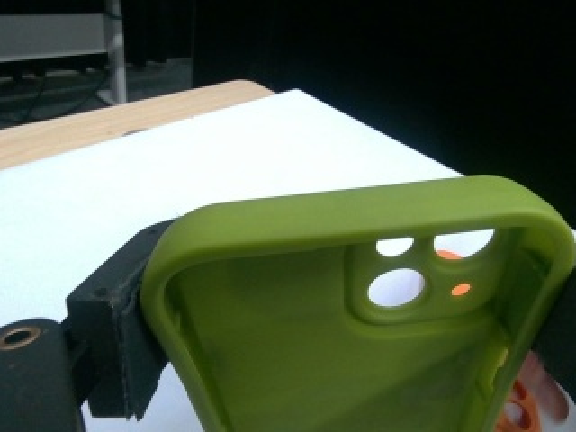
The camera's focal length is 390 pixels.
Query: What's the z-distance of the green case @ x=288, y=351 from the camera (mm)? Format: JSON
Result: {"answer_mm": 86}
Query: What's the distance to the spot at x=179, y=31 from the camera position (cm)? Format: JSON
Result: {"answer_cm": 235.8}
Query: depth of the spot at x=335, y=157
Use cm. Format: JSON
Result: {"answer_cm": 44.5}
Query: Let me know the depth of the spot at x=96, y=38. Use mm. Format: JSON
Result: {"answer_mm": 1679}
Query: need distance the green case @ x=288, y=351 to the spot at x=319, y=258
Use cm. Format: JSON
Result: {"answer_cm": 2.6}
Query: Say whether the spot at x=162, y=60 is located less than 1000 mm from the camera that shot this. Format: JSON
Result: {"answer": false}
